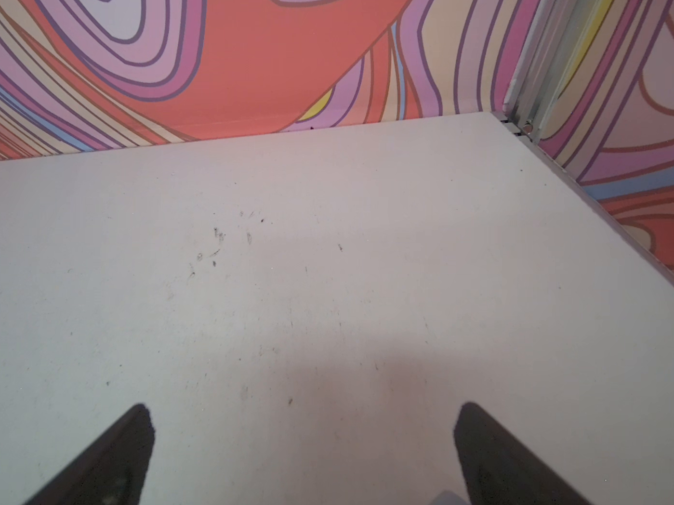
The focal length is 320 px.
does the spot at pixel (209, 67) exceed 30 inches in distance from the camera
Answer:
No.
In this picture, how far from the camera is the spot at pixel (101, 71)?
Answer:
12.8 inches.
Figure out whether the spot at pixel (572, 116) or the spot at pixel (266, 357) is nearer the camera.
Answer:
The spot at pixel (266, 357).
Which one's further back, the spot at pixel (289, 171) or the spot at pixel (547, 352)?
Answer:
The spot at pixel (289, 171).
